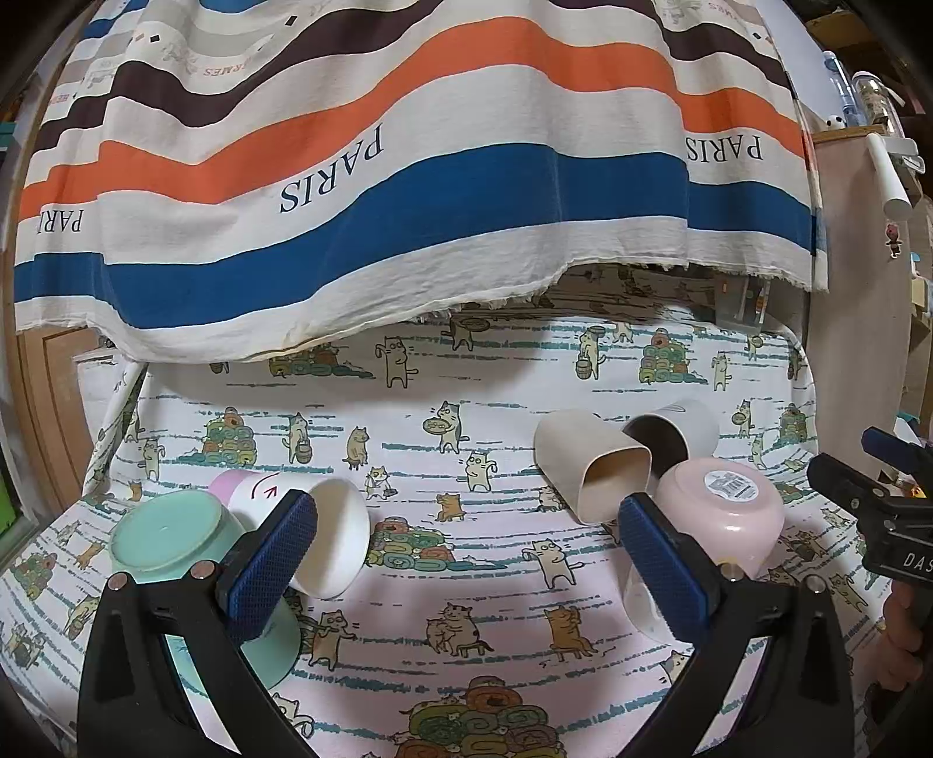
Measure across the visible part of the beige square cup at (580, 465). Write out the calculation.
Physical size: about 7.4 cm
Endpoints: (556, 489), (618, 429)
Apparent size = sqrt((618 - 556)^2 + (489 - 429)^2) = 86 px
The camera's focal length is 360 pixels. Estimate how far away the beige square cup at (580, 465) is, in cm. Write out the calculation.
Distance = focal length * physical size / apparent size = 360 * 7.4 / 86 = 31.0 cm
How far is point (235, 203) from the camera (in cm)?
27.0
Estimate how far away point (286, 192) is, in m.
0.272
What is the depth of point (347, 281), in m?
0.237
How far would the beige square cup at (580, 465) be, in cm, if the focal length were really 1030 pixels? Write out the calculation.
Distance = focal length * physical size / apparent size = 1030 * 7.4 / 86 = 88.6 cm
